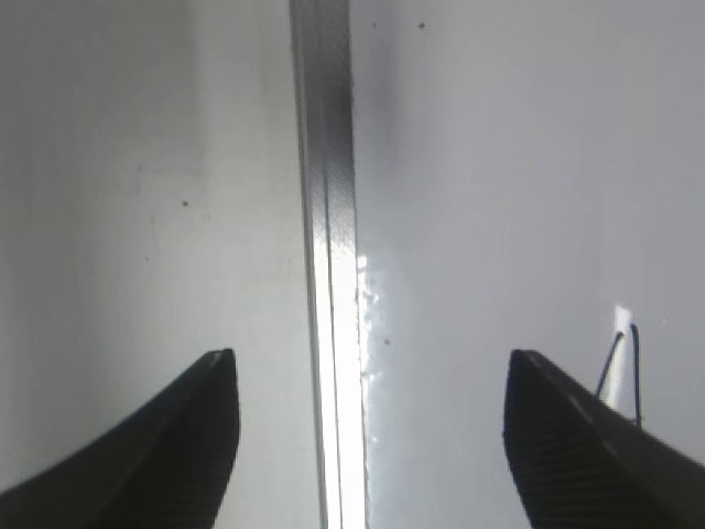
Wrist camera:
foreground pick, point column 60, row 108 vs point column 565, row 393	point column 565, row 393
point column 658, row 252 distance from viewpoint (millimeters)	226
point column 121, row 50 distance to camera (millimeters)	179
lens-to-point column 88, row 220 distance (millimeters)	190
